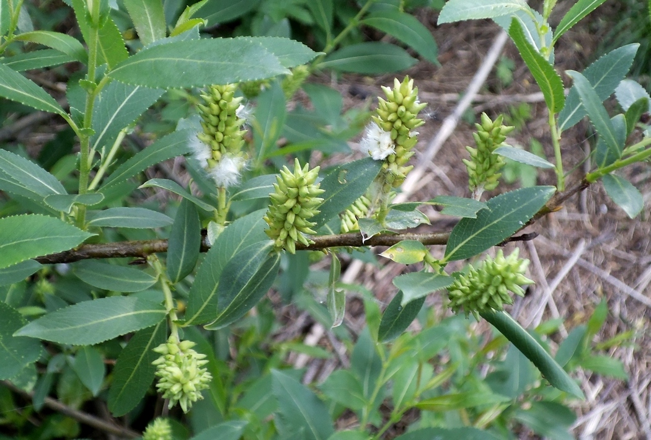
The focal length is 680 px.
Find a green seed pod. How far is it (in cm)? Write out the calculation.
Pixel: (293, 207)
Endpoints: (283, 248), (306, 164)
Size in the image = sqrt((306 - 283)^2 + (248 - 164)^2) = 87 px
True size: about 3.1 cm
Distance from the camera = focal length * true size / size in the image = 680 * 3.1 / 87 = 24.2 cm
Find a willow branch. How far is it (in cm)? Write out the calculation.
Pixel: (320, 242)
Endpoints: (38, 261), (589, 183)
Size in the image = sqrt((589 - 38)^2 + (261 - 183)^2) = 556 px
True size: about 23.3 cm
Distance from the camera = focal length * true size / size in the image = 680 * 23.3 / 556 = 28.5 cm
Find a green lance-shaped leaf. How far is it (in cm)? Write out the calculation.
Pixel: (200, 62)
Endpoints: (108, 74), (314, 52)
Size in the image = sqrt((314 - 108)^2 + (74 - 52)^2) = 207 px
True size: about 7.2 cm
Distance from the camera = focal length * true size / size in the image = 680 * 7.2 / 207 = 23.7 cm
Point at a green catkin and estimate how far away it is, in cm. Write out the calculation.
Pixel: (398, 128)
Endpoints: (393, 186), (406, 76)
Size in the image = sqrt((406 - 393)^2 + (186 - 76)^2) = 111 px
True size: about 4.0 cm
Distance from the camera = focal length * true size / size in the image = 680 * 4.0 / 111 = 24.5 cm
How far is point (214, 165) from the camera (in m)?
0.284
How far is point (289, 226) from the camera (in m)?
0.245
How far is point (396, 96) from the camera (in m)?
0.242
